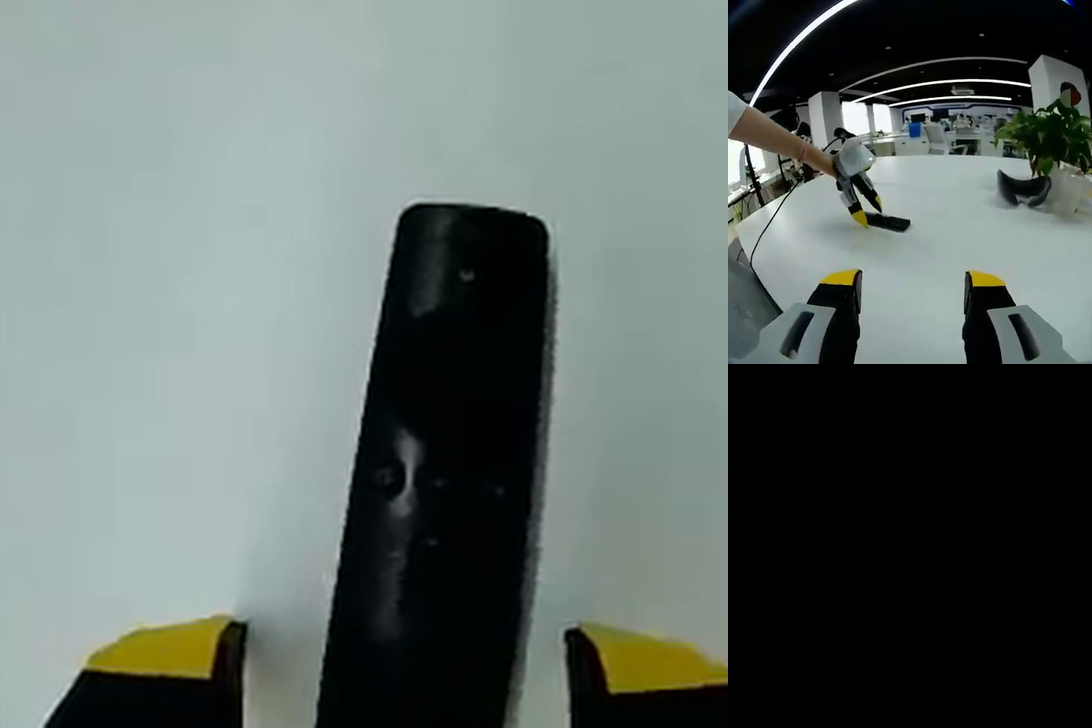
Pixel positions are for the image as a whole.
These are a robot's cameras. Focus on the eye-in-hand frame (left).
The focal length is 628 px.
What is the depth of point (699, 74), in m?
0.19
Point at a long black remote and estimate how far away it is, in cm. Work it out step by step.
Location: (435, 531)
Opposite edges: (345, 526), (533, 553)
Span in pixels = sqrt((533 - 345)^2 + (553 - 526)^2) = 190 px
True span: about 3.9 cm
Depth = focal length * true span / span in pixels = 628 * 3.9 / 190 = 12.9 cm
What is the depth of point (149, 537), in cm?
13.0
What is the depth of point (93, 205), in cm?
16.7
